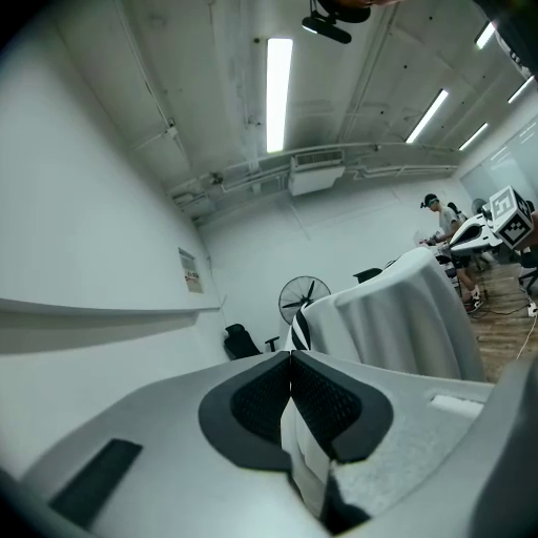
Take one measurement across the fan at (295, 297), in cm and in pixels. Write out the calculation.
True size ~ 76.6 cm
Endpoints: (279, 310), (320, 279)
Apparent size = sqrt((320 - 279)**2 + (310 - 279)**2) = 51 px
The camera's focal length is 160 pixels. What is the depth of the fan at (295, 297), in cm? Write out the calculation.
Depth = focal length * true size / apparent size = 160 * 76.6 / 51 = 240.3 cm
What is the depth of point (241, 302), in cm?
252.3
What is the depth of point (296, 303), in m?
2.335
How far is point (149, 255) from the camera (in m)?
1.111
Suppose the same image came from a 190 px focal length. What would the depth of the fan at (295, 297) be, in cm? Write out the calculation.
Depth = focal length * true size / apparent size = 190 * 76.6 / 51 = 285.4 cm
